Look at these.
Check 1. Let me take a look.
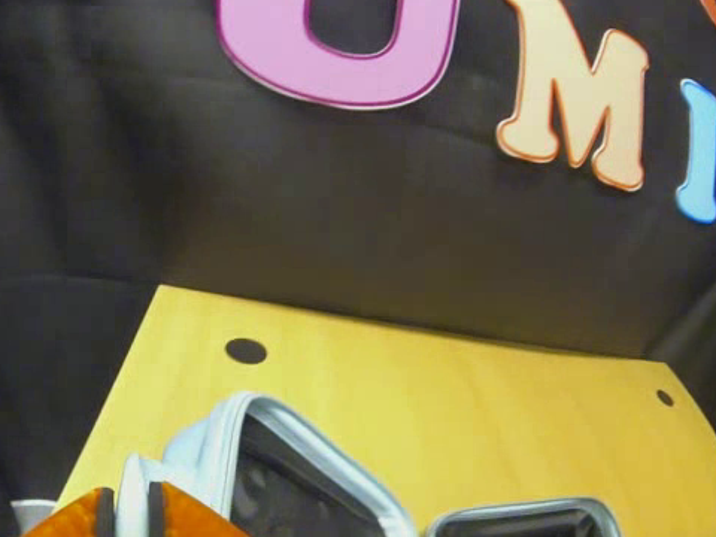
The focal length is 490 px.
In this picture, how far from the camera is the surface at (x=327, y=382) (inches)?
22.2in
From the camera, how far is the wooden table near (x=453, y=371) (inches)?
26.5in
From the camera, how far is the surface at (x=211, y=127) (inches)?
20.8in
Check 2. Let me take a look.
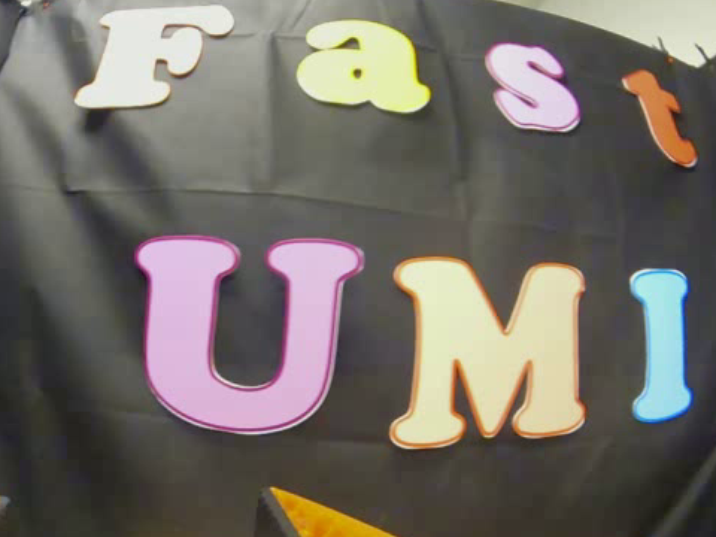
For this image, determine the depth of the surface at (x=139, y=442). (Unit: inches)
23.2in
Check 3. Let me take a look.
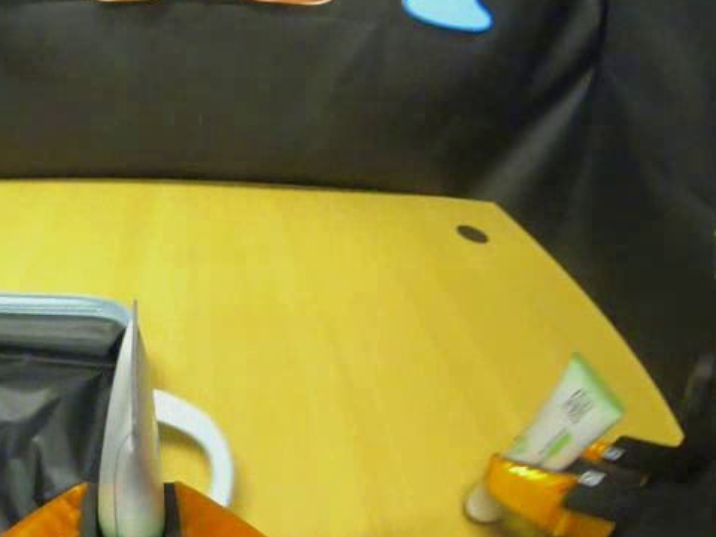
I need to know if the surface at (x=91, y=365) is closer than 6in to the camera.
no
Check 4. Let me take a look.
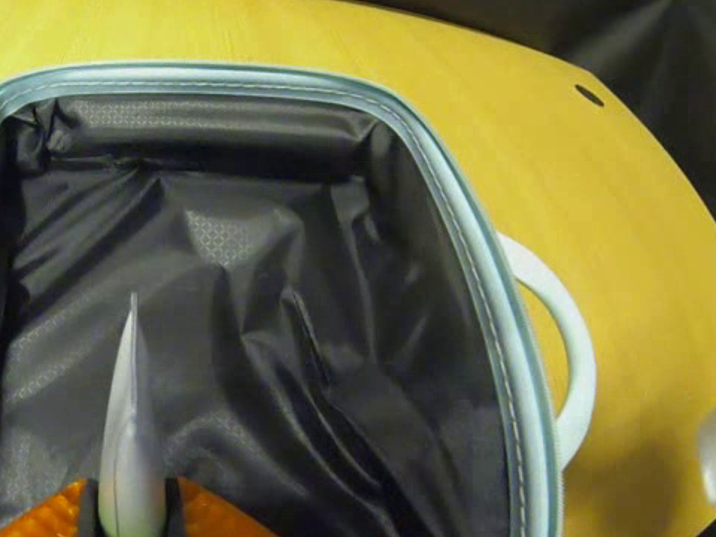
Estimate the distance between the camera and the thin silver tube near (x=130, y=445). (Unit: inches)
4.0in
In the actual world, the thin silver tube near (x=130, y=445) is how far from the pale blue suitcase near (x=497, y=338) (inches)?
5.4in
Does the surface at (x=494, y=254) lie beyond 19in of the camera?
no
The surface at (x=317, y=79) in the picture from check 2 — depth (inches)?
30.3in
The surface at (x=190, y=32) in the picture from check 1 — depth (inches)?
18.3in
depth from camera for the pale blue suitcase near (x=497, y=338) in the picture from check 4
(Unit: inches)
7.1in
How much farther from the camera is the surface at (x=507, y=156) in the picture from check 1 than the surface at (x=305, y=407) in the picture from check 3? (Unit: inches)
8.9in
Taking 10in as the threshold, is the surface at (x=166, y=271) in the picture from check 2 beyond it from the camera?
yes
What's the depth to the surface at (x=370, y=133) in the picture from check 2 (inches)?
29.3in
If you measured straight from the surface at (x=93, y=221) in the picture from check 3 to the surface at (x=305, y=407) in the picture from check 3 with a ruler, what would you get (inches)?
16.0in
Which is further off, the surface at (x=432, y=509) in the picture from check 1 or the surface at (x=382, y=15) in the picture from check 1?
the surface at (x=382, y=15) in the picture from check 1
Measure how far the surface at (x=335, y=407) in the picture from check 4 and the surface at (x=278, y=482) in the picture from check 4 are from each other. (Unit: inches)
1.7in
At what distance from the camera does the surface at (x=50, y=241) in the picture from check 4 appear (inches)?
7.6in
